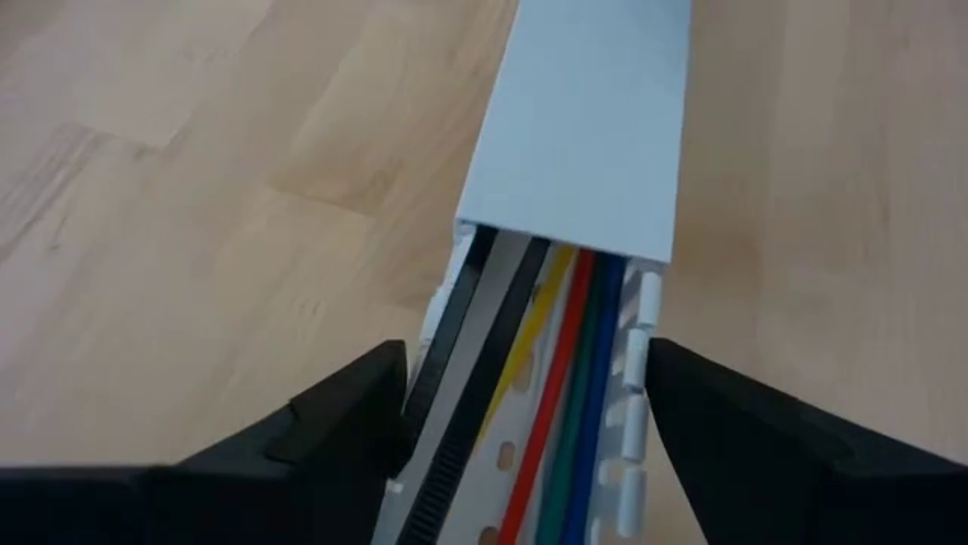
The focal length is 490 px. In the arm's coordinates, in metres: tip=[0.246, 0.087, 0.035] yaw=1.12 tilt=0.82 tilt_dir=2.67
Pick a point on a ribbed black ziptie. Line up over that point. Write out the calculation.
Ribbed black ziptie: at (436, 488)
Where the gripper would land: (525, 385)
Error right in the picture ≈ -0.020 m
Error up in the picture ≈ -0.026 m
Picture right, in the arm's axes = (cos(yaw), sin(yaw)) = (cos(1.12), sin(1.12)) = (0.436, 0.900)
Picture up, in the arm's axes = (-sin(yaw), cos(yaw)) = (-0.900, 0.436)
Move = error right × picture right + error up × picture up = -0.020 × (0.436, 0.900) + (-0.026) × (-0.900, 0.436) = (0.015, -0.029) m
Target = tip + move = (0.246, 0.087) + (0.015, -0.029) = (0.261, 0.058) m
Distance to move = √(0.015² + (-0.029)²) = 0.033 m
Lined up before moving (within 0.02 m)? 0.033 ≥ 0.02, so no
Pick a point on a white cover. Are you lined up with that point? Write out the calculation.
White cover: at (589, 137)
Where the gripper would land: (525, 385)
Error right in the picture ≈ 0.015 m
Error up in the picture ≈ 0.052 m
Picture right, in the arm's axes = (cos(yaw), sin(yaw)) = (cos(1.12), sin(1.12)) = (0.436, 0.900)
Picture up, in the arm's axes = (-sin(yaw), cos(yaw)) = (-0.900, 0.436)
Move = error right × picture right + error up × picture up = 0.015 × (0.436, 0.900) + 0.052 × (-0.900, 0.436) = (-0.040, 0.036) m
Target = tip + move = (0.246, 0.087) + (-0.040, 0.036) = (0.206, 0.123) m
Distance to move = √((-0.040)² + 0.036²) = 0.054 m
Lined up (within 0.02 m)? 0.054 ≥ 0.02, so no
